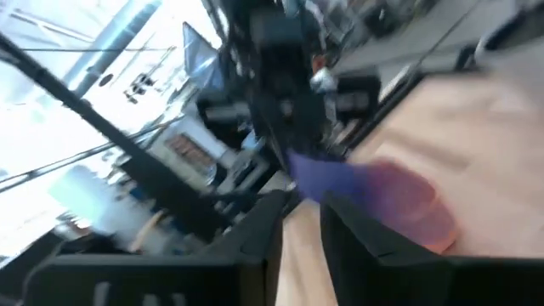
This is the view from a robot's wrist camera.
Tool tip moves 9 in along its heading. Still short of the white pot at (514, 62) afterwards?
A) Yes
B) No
A)
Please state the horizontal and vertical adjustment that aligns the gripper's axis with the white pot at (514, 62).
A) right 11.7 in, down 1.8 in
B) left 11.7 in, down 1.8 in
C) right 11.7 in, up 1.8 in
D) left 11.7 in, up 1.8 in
C)
